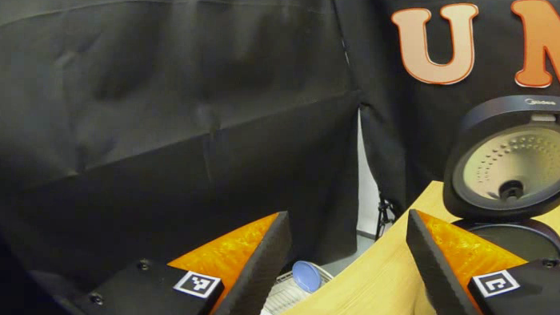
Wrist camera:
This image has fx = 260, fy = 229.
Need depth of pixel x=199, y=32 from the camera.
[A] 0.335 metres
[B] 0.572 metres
[B] 0.572 metres
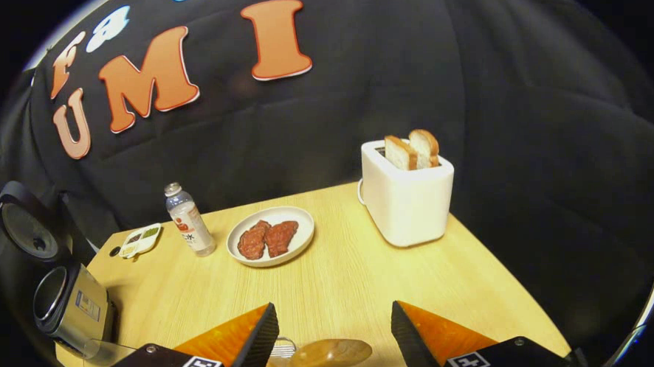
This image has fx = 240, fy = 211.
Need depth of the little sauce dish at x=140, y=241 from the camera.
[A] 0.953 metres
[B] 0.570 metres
[B] 0.570 metres
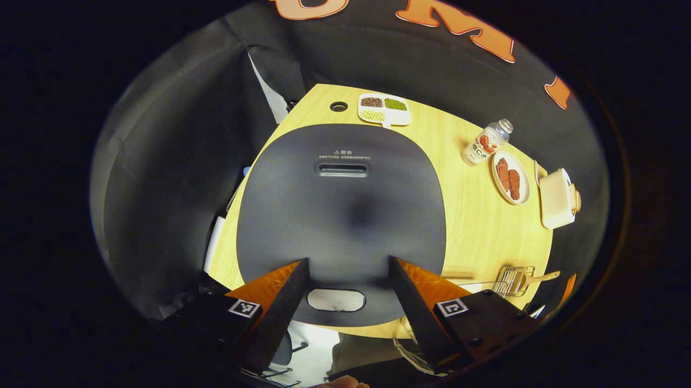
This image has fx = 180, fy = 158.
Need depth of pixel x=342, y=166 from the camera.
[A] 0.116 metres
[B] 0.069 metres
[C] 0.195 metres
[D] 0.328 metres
[C] 0.195 metres
